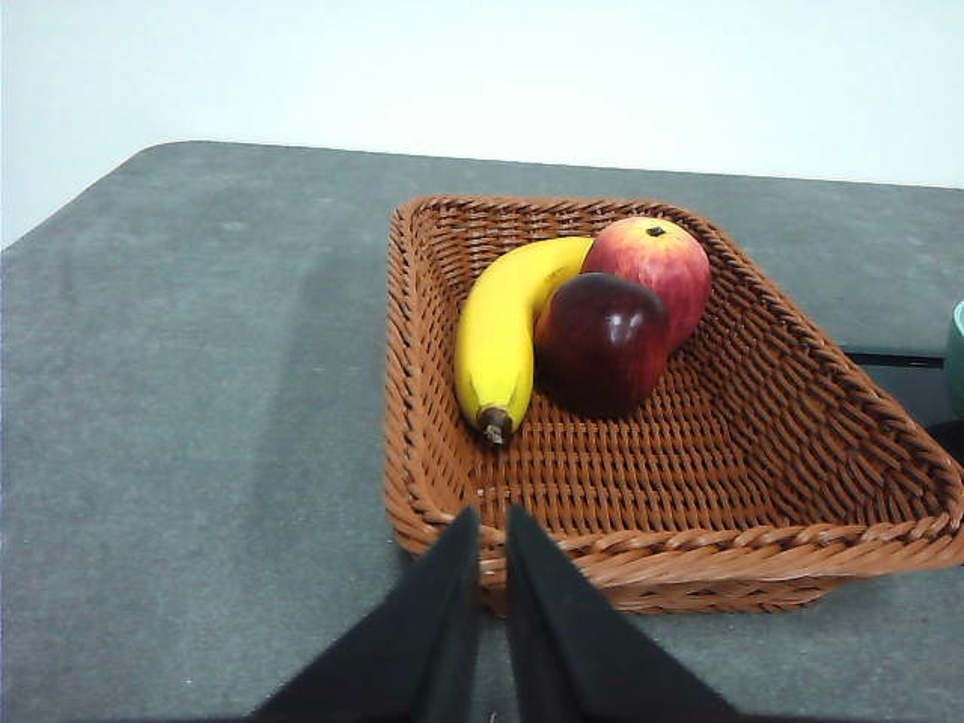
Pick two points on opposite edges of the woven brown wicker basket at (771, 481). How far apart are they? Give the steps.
Physical span ≈ 19.4 cm
Edge pixels: (386, 403), (896, 403)
Apparent span = 896 − 386 = 510 px
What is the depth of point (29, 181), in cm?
69.2
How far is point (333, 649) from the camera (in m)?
0.078
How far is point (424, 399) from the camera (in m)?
0.252
